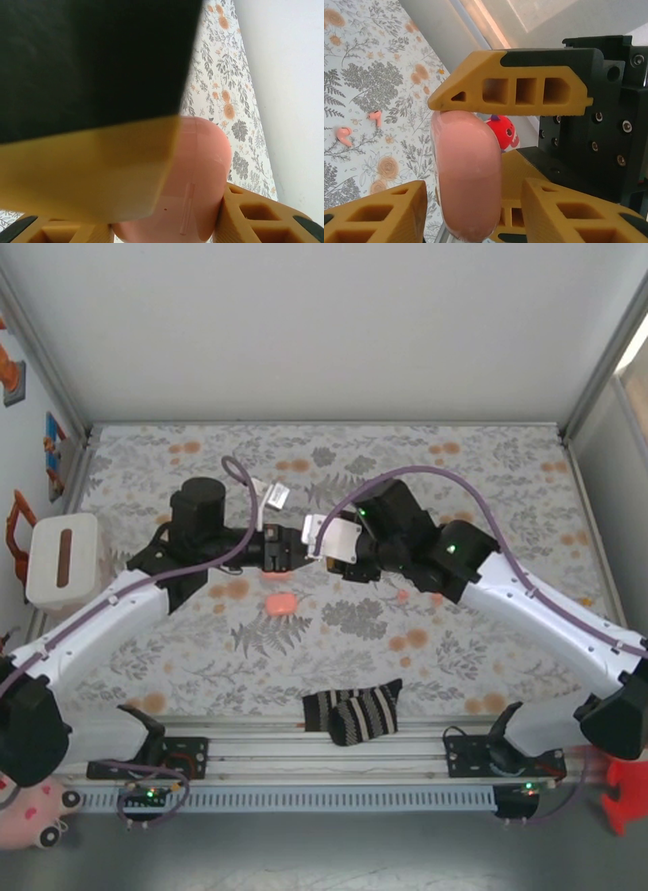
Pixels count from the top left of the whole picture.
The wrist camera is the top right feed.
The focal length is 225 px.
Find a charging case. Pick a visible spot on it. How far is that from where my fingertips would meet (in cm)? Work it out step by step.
Where the fingertips would meet: pixel (474, 190), depth ≈ 9.3 cm
Charging case: pixel (466, 175), depth ≈ 7.6 cm
Forward = object depth − fingertip depth = 7.6 − 9.3 = -1.7 cm
Right of the fingertips ≈ -0.3 cm
Down from the fingertips ≈ -1.2 cm
Straight-line distance = √(forward² + right² + down²) = √((-1.7)² + (-0.3)² + (-1.2)²) = 2.1 cm
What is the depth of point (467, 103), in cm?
8.9
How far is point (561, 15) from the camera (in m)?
0.643
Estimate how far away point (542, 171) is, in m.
0.126
